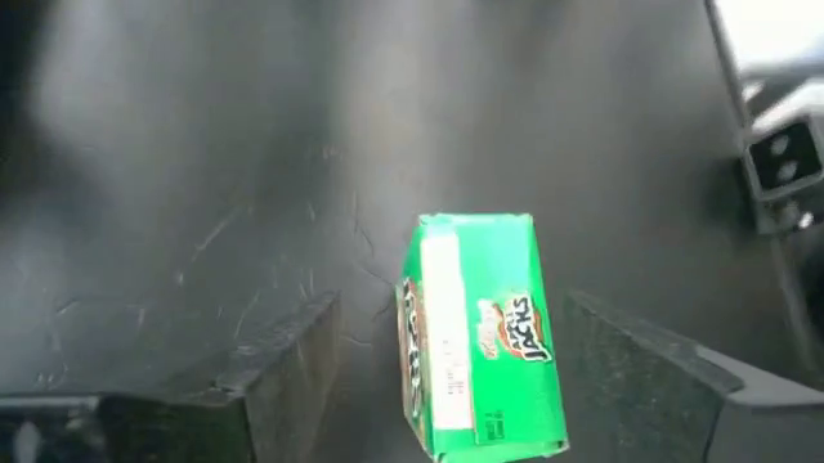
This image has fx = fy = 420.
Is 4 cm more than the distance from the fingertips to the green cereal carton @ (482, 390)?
yes

